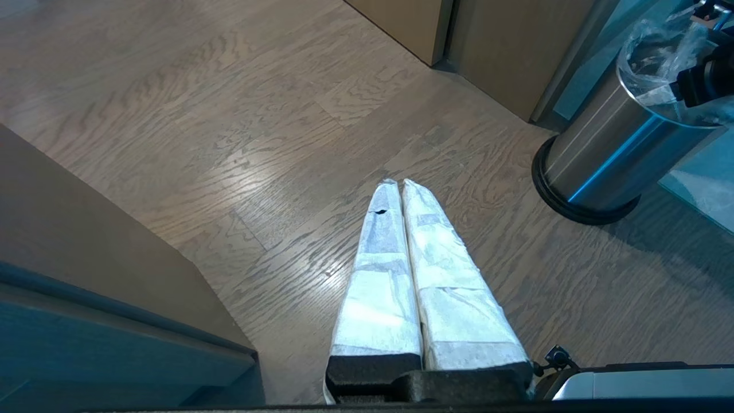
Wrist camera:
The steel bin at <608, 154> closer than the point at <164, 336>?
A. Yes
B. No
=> B
